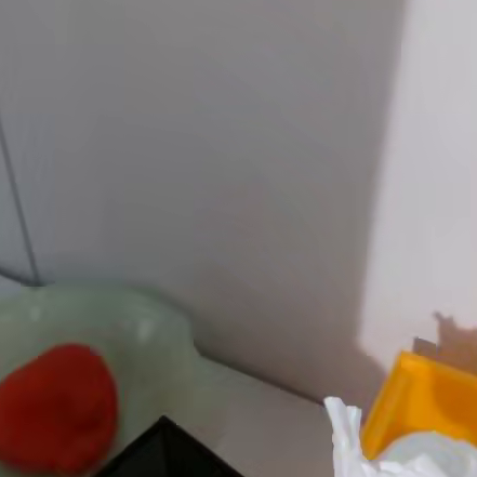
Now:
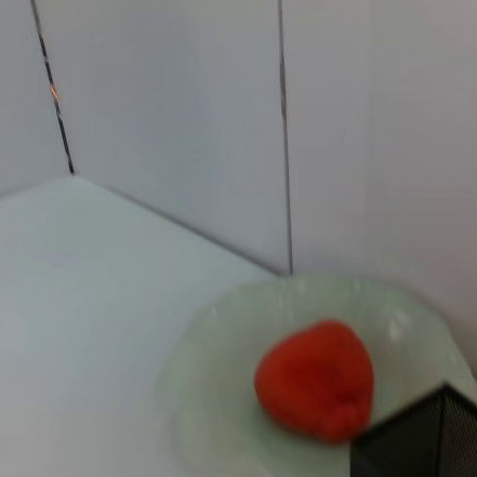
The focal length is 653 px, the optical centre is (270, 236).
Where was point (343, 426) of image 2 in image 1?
[82, 459]
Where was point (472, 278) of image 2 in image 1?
[209, 278]
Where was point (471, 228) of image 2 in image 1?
[200, 230]
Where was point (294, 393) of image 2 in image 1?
[23, 434]
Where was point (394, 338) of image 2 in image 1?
[140, 347]
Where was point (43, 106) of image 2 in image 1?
out of view
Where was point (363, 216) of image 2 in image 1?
[98, 220]
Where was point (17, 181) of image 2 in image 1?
out of view
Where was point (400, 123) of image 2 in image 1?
[116, 124]
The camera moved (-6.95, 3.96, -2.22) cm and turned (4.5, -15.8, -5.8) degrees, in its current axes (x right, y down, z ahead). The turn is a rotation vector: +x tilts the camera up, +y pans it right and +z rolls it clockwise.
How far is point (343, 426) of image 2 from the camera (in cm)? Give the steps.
In image 1: (82, 459)
Lens distortion: small
Without the rotation = (82, 459) rotated by (-4.5, 15.8, 5.8) degrees = (241, 496)
Parallax in x = 241 − 343 = -102 px
Pixels from centre = 241 − 270 = -29 px
Depth = (focal length × move right − pixels from centre × move ahead) ÷ parallax = (653 × (-6.95) − (-29) × (-2.22)) ÷ (-102) = (-4538.35 − 64.38) ÷ (-102) = -4602.73 ÷ (-102) = 45.1 cm
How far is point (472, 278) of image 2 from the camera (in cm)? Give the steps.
In image 1: (209, 278)
Lens distortion: small
Without the rotation = (209, 278) rotated by (-4.5, 15.8, 5.8) degrees = (384, 334)
Parallax in x = 384 − 472 = -88 px
Pixels from centre = 384 − 270 = 114 px
Depth = (focal length × move right − pixels from centre × move ahead) ÷ parallax = (653 × (-6.95) − 114 × (-2.22)) ÷ (-88) = (-4538.35 − (-253.08)) ÷ (-88) = -4285.27 ÷ (-88) = 48.7 cm
